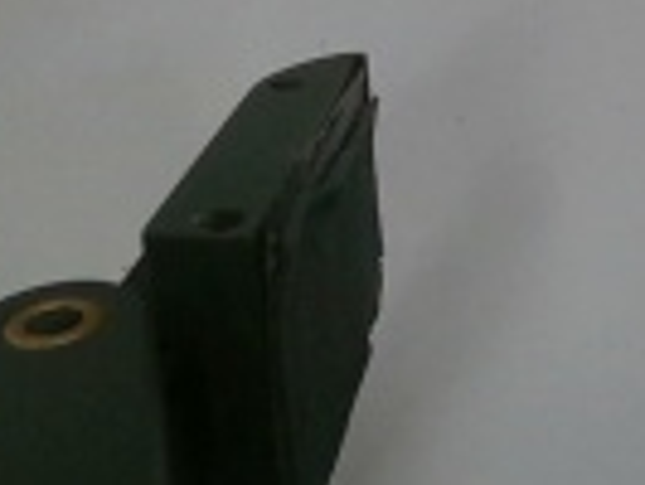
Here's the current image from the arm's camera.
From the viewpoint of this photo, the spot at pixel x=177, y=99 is 160 mm away.
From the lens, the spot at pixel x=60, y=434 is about 72 mm away.
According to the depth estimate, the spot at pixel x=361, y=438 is 149 mm from the camera.
